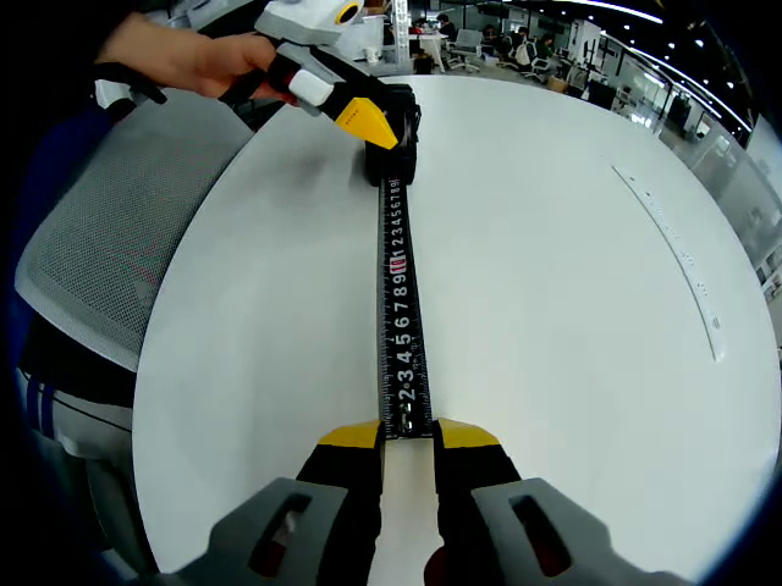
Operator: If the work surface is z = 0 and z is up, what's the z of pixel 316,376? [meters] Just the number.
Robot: 0.000
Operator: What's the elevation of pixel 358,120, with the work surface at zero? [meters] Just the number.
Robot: 0.071
